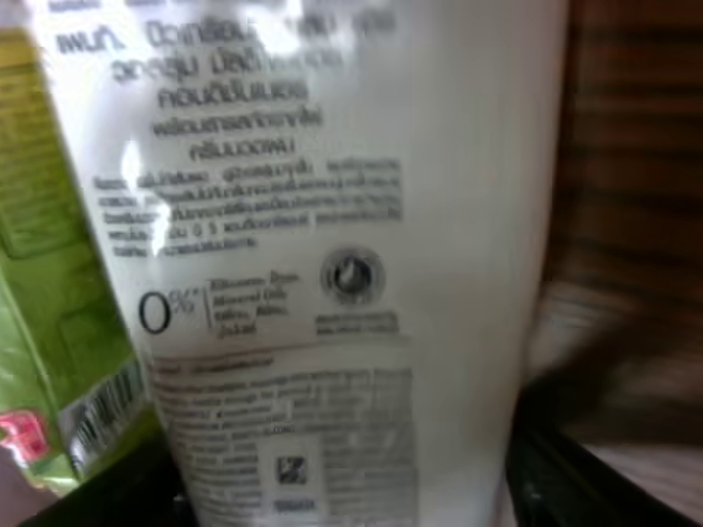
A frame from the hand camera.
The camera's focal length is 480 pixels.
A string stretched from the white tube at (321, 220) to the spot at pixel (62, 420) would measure 2.1 in.
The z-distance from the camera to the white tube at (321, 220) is 2.3 in.
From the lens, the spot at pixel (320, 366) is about 2.6 in away.
